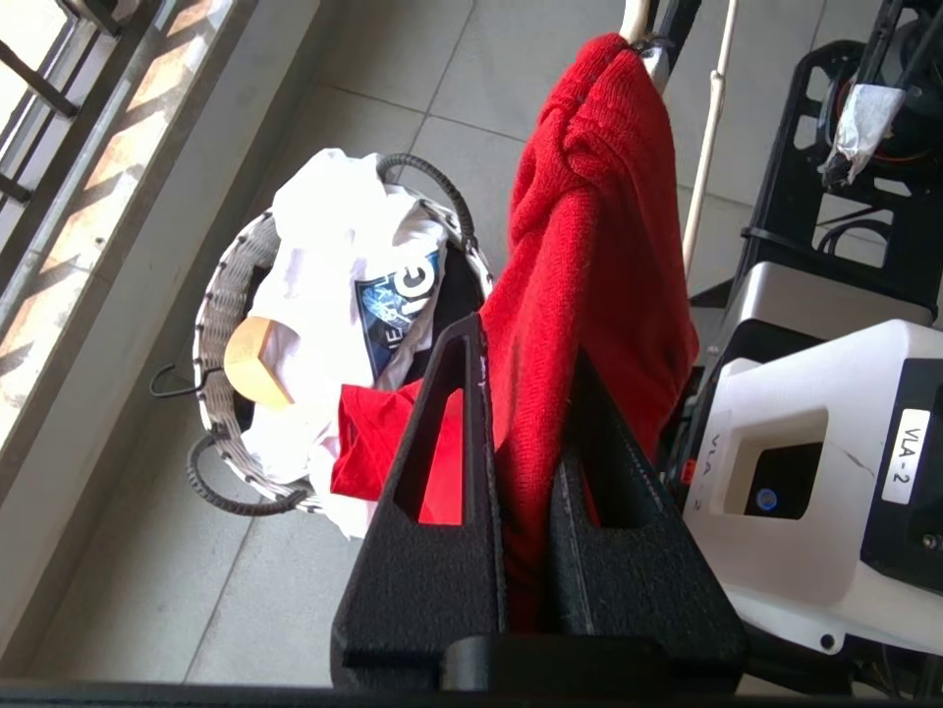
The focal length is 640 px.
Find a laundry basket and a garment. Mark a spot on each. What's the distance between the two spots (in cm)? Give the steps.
Laundry basket: pixel (247, 259), depth ≈ 78.9 cm
Garment: pixel (347, 291), depth ≈ 72.2 cm
Difference across the image ≈ 14.4 cm
Depth difference = 78.9 − 72.2 = 6.7 cm
Straight-line distance = √(difference across the image² + depth difference²) = √(14.4² + 6.7²) = 15.9 cm
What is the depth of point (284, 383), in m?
0.736
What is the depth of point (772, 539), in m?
0.346
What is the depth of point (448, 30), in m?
1.211
